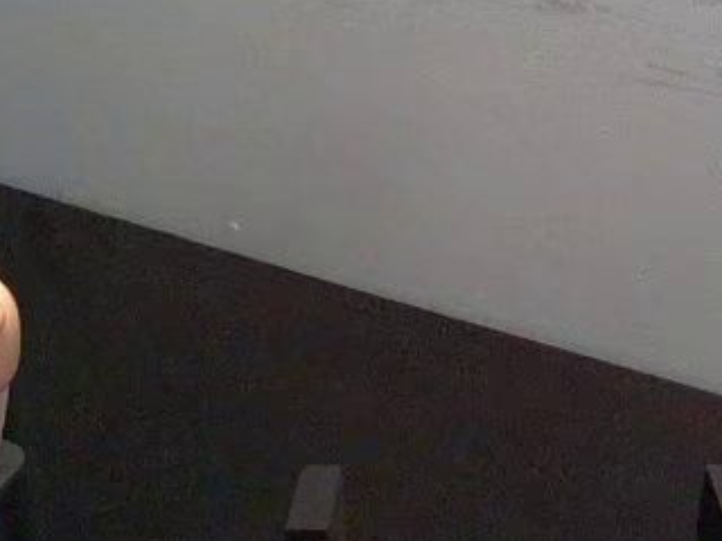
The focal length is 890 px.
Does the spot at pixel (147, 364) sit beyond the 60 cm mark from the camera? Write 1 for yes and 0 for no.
0

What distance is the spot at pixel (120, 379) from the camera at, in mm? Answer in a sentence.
Looking through the camera, the spot at pixel (120, 379) is about 380 mm away.

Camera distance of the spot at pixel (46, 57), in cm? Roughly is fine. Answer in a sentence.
The spot at pixel (46, 57) appears at a camera distance of 47 cm.

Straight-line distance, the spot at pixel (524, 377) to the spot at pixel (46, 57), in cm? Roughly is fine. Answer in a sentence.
The spot at pixel (524, 377) and the spot at pixel (46, 57) are 29 cm apart.

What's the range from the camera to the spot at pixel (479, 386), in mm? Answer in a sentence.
The range from the camera to the spot at pixel (479, 386) is 399 mm.

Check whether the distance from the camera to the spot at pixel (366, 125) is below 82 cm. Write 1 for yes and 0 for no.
1

